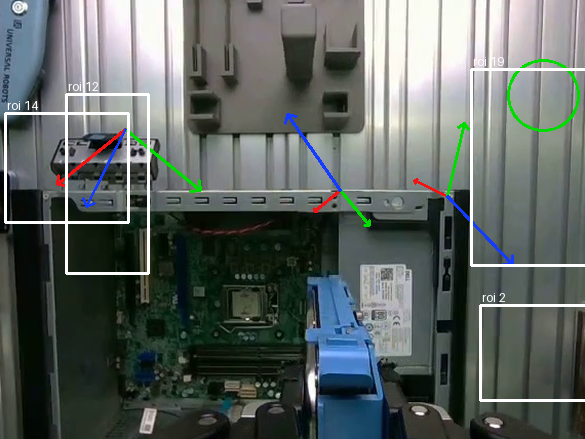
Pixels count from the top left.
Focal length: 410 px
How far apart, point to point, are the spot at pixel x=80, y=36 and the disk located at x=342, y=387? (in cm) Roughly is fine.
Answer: Roughly 52 cm.
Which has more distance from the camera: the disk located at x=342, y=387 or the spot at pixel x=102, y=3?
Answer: The spot at pixel x=102, y=3.
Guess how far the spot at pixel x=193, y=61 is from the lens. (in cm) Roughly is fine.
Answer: Roughly 45 cm.
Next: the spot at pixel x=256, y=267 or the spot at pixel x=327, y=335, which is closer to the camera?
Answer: The spot at pixel x=327, y=335.
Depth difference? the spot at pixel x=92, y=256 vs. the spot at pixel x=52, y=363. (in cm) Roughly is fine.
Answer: Roughly 9 cm.
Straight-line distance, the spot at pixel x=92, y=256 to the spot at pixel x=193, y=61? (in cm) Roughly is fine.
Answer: Roughly 24 cm.
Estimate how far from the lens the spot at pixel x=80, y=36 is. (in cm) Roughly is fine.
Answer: Roughly 49 cm.
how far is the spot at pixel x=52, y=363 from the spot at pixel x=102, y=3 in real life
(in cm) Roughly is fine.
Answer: Roughly 40 cm.
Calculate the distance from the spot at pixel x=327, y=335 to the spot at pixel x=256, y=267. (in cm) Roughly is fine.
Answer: Roughly 33 cm.
